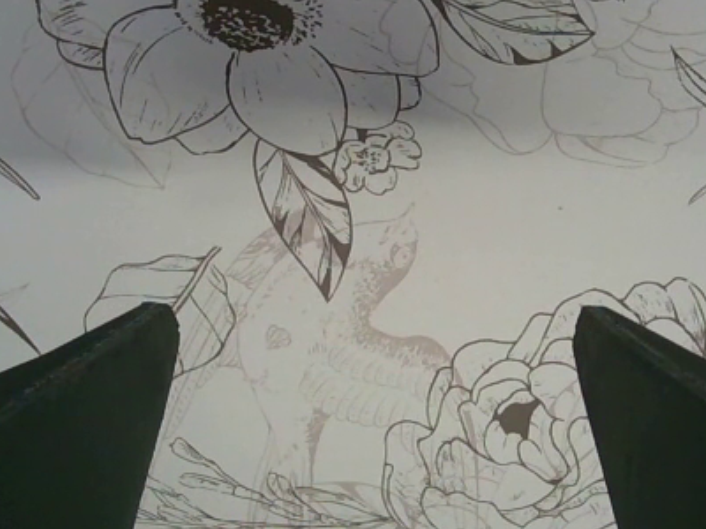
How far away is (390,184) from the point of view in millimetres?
198

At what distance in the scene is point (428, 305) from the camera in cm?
21.5

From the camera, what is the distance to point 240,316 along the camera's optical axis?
21.0 centimetres

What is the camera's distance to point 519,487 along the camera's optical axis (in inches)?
9.83

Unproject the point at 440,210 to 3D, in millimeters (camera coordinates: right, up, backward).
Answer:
(26, 16, -202)

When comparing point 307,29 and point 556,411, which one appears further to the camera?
point 556,411

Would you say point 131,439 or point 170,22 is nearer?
point 131,439

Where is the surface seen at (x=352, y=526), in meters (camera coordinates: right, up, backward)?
(0.000, -0.093, -0.249)

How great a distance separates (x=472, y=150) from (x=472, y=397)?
8.5 centimetres

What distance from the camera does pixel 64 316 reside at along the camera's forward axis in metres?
0.204

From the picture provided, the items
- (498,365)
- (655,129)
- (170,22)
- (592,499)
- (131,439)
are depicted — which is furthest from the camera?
(592,499)

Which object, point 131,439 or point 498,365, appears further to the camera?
point 498,365

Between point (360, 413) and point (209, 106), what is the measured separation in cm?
10.9

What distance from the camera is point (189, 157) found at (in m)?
0.188

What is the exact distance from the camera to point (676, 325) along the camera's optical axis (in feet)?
0.748

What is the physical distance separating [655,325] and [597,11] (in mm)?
106

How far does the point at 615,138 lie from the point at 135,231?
0.462ft

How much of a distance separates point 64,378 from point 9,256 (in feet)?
0.349

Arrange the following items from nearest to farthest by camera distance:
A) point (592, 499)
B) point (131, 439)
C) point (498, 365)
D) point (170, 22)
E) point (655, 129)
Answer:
point (131, 439) → point (170, 22) → point (655, 129) → point (498, 365) → point (592, 499)

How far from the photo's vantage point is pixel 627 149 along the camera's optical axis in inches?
7.88

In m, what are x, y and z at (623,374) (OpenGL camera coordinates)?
(0.047, -0.019, -0.119)

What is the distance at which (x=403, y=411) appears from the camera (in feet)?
0.756
